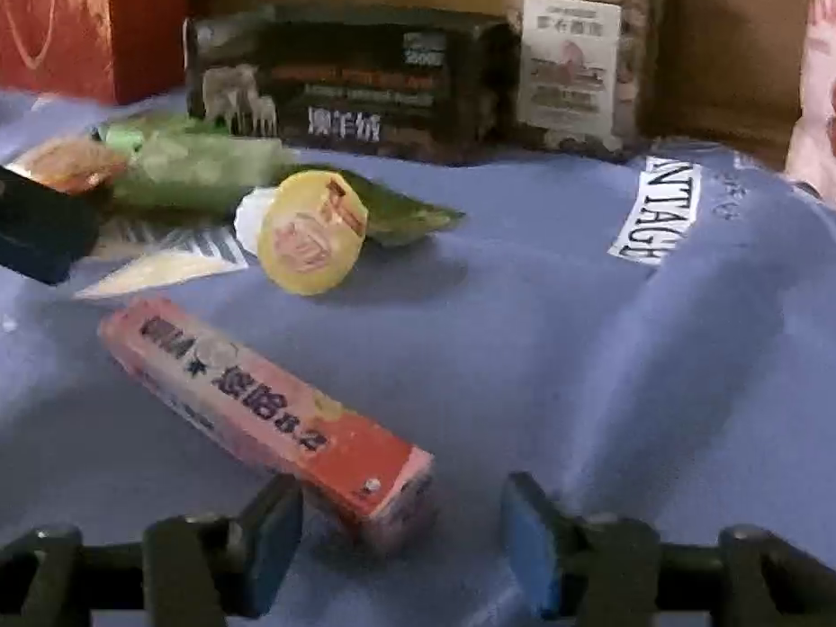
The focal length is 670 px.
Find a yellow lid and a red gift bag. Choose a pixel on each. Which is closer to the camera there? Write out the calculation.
Yellow lid: at (312, 234), depth: about 24.4 cm
Red gift bag: at (93, 4), depth: about 48.5 cm
Compare the depths: 24.4 < 48.5
Closer to the camera: yellow lid
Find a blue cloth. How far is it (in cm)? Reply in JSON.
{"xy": [732, 400], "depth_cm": 18.9}
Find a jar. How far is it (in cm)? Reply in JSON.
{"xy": [583, 41], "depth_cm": 37.3}
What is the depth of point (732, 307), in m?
0.216
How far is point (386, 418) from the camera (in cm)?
19.7
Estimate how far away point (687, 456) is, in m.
0.173
